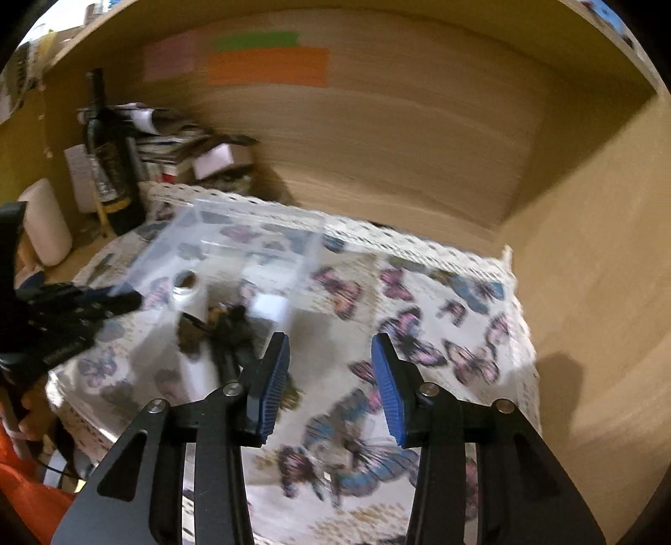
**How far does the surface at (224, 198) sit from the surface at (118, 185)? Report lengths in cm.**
18.7

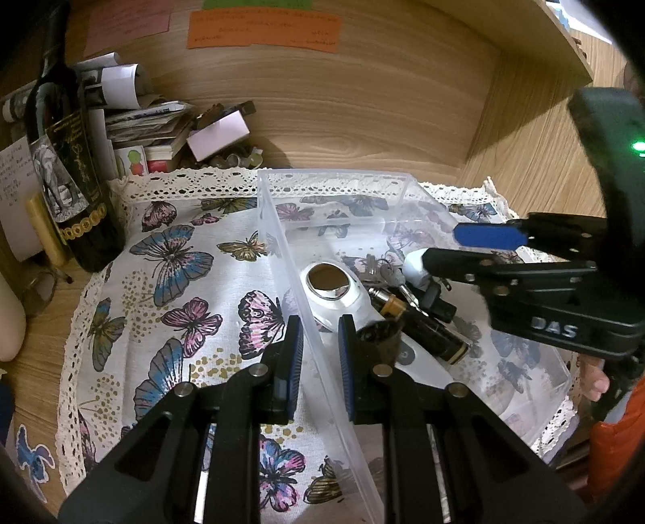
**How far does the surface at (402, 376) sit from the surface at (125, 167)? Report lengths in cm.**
30.4

